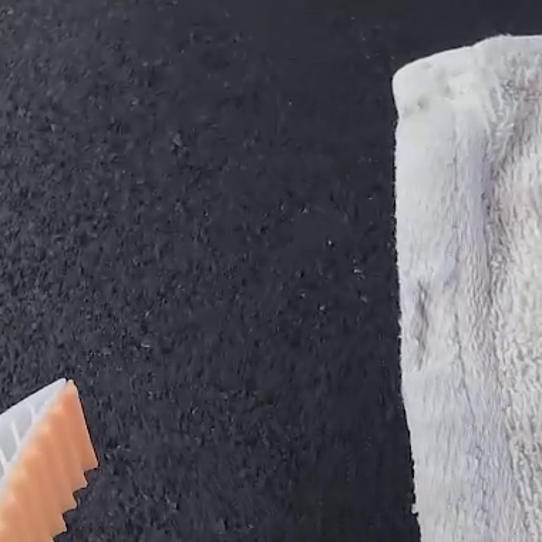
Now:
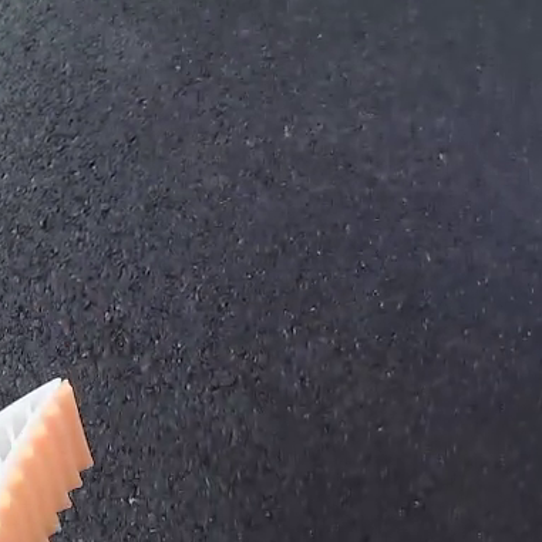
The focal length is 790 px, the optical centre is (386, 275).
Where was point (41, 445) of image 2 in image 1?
on the gripper
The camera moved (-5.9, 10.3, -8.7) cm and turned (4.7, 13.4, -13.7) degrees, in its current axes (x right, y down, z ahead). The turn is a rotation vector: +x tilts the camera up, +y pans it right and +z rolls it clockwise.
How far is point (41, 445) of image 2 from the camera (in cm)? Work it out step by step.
Match in image 1: it moves with the camera, so can't triangulate
Estimated depth ≈ 10.6 cm
